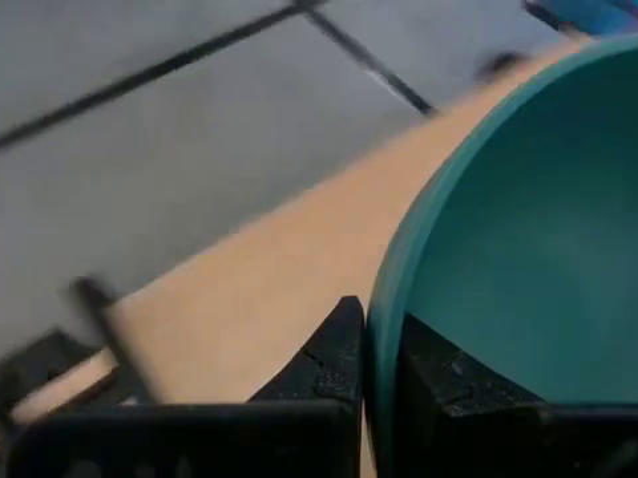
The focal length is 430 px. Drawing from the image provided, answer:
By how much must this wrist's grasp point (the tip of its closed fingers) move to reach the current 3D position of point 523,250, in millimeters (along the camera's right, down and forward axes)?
(46, -17, 13)

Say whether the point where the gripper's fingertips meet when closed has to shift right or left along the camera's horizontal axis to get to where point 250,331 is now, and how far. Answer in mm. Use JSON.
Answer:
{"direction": "left", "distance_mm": 47}

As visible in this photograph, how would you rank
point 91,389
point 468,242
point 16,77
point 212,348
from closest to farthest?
point 468,242 → point 212,348 → point 91,389 → point 16,77

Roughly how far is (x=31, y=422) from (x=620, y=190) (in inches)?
14.93

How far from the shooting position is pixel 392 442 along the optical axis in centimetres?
7.8

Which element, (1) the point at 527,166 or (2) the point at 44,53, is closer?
(1) the point at 527,166

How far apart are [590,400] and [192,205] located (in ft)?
4.092

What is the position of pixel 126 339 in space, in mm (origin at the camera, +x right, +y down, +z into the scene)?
(-89, 46, 199)

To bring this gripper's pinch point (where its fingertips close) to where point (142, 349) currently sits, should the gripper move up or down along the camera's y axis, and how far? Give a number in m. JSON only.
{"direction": "down", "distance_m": 0.032}

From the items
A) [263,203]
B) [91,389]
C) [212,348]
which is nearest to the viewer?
[212,348]

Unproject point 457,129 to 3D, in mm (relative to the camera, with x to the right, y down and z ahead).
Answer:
(93, -74, 287)

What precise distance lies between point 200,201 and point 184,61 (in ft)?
2.068

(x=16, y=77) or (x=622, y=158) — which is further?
(x=16, y=77)

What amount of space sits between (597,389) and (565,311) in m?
0.028

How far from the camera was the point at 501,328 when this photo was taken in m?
0.122

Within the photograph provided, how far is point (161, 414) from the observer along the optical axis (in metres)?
0.035

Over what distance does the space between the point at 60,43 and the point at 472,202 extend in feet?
6.284

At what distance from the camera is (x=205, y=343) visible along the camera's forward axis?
21.0 centimetres

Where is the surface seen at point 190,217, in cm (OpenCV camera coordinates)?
(-37.3, -6.4, 126.2)

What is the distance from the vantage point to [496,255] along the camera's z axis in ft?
0.390

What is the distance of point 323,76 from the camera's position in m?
1.590

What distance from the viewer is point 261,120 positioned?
1466 millimetres

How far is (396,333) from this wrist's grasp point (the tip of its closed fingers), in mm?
30

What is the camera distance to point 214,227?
124.8 cm

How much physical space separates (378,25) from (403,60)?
0.220m

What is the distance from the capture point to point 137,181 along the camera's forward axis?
4.308ft
